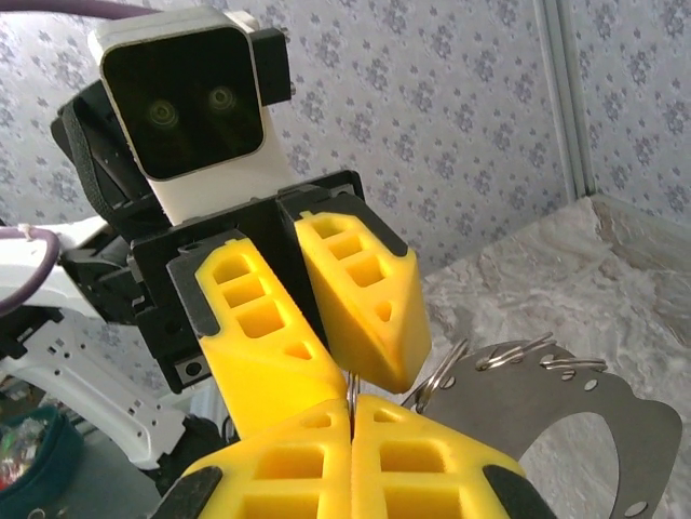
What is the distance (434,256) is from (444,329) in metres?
0.215

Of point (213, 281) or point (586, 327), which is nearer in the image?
point (213, 281)

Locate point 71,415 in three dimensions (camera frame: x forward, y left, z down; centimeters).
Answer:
(80.0, 52.7, 29.8)

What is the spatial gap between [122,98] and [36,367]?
398mm

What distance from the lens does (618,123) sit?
26.71 inches

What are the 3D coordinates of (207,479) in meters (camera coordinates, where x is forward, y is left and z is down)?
(0.061, 0.020, 0.032)

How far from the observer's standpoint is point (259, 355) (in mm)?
98

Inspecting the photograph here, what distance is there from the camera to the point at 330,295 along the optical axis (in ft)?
0.408

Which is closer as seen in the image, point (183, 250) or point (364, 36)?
point (183, 250)

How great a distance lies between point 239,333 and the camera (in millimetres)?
104

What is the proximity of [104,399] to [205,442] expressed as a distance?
0.437ft

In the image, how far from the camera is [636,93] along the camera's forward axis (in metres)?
0.618

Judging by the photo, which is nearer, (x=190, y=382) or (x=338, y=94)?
(x=190, y=382)

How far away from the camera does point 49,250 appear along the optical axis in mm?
291

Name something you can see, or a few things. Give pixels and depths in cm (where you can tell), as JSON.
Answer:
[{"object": "grey metal plate", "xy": [572, 427], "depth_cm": 46.4}, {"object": "keyring", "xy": [350, 385]}]

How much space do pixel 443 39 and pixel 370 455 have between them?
2.402ft

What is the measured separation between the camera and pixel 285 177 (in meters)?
0.169

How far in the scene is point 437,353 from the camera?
2.082ft
